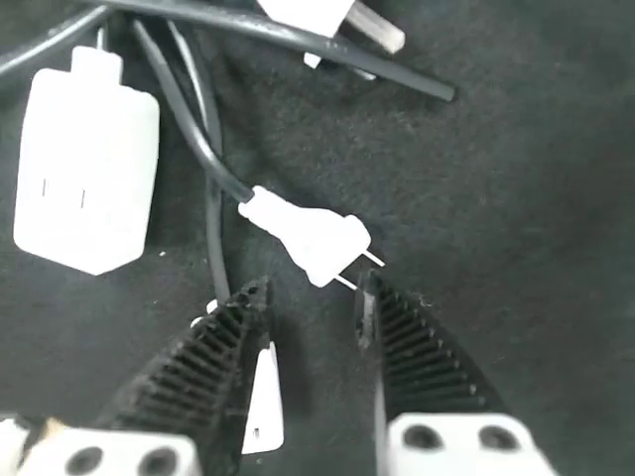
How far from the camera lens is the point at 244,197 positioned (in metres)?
0.120

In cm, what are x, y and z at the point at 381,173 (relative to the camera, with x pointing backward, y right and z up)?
(-14.0, 2.2, 1.8)

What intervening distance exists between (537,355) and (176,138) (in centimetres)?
15.0

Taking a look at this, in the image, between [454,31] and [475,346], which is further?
[475,346]

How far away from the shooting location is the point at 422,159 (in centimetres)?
13.9

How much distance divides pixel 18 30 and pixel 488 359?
0.184 metres

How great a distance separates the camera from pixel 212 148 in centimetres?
12.0

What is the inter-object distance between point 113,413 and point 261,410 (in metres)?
0.080

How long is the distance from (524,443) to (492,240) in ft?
0.285

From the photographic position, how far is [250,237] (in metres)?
0.146

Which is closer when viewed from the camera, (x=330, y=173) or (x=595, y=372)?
(x=330, y=173)

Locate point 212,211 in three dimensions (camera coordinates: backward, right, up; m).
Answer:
(-0.139, -0.031, 0.006)

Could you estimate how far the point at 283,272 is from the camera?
15.1 cm

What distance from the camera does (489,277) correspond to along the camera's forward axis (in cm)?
15.6

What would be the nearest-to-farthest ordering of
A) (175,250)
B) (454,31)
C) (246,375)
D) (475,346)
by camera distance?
(246,375), (454,31), (175,250), (475,346)

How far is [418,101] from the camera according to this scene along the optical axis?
0.433 ft

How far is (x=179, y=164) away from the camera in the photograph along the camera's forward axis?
0.136 meters
